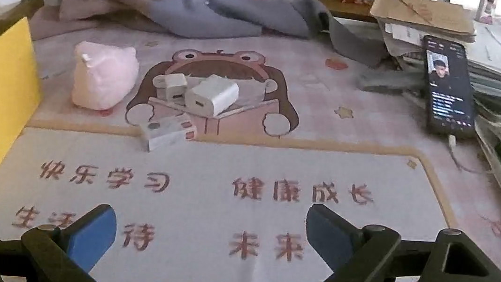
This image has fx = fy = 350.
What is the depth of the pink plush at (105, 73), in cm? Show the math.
Actual size ≈ 7.6 cm
Edge pixels: (103, 109), (107, 45)
Apparent size = √((107 − 103)² + (109 − 45)²) = 64 px
Depth = focal length × actual size ÷ apparent size = 350 × 7.6 ÷ 64 = 41.6 cm
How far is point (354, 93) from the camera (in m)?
0.47
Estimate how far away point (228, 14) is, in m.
0.60
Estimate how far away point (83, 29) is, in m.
0.63
